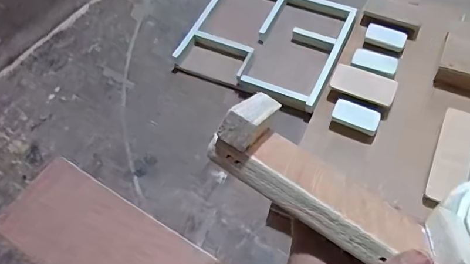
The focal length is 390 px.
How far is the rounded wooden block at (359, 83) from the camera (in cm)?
51.4
